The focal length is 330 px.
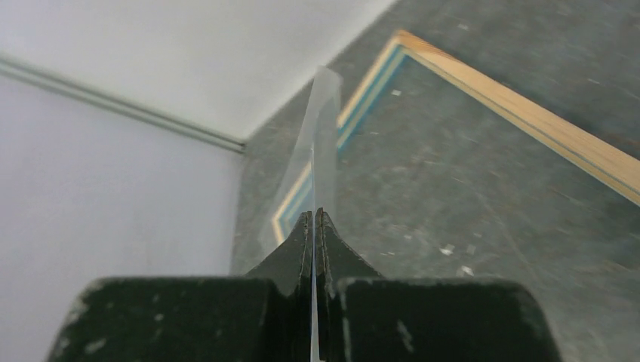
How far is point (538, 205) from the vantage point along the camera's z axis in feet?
0.782

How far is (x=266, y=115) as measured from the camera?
0.729 m

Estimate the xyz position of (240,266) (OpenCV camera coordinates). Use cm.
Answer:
(-15.1, 16.4, 63.1)

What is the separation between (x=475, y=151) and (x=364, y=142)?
157 mm

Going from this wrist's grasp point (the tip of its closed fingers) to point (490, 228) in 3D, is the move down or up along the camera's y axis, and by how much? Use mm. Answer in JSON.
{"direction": "down", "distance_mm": 21}

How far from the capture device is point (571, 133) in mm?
215

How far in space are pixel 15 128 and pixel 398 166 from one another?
68.6 cm

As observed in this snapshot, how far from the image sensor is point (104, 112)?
2.276 feet

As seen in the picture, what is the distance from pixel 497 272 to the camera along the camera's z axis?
24.9 centimetres

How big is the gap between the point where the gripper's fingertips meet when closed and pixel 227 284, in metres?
0.116

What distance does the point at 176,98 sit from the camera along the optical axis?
2.307 feet

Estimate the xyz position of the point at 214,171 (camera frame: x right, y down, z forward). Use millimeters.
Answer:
(-257, -26, 808)

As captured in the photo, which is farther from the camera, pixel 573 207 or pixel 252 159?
pixel 252 159

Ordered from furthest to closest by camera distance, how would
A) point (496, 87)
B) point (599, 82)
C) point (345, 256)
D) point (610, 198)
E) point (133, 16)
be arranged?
point (133, 16) > point (496, 87) > point (599, 82) > point (610, 198) > point (345, 256)

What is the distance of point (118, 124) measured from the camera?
0.705m

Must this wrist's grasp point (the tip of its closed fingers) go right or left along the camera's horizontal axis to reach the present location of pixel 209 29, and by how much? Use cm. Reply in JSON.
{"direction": "left", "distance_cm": 18.0}

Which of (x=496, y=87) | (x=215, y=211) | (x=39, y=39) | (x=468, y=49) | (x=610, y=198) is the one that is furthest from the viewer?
(x=215, y=211)

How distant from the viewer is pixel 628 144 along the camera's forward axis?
0.206 m

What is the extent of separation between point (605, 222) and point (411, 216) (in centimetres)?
15.4

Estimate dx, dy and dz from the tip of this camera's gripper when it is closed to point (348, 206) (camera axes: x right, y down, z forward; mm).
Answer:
(40, 14, 267)

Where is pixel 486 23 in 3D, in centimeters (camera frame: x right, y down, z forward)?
(16.6, -15.7, 31.9)

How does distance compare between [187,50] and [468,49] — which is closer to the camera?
[468,49]

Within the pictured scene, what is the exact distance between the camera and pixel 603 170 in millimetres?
197

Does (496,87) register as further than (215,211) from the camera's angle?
No

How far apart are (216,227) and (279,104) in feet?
1.051

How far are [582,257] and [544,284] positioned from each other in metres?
0.030

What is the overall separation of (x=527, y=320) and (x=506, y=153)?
0.275 meters
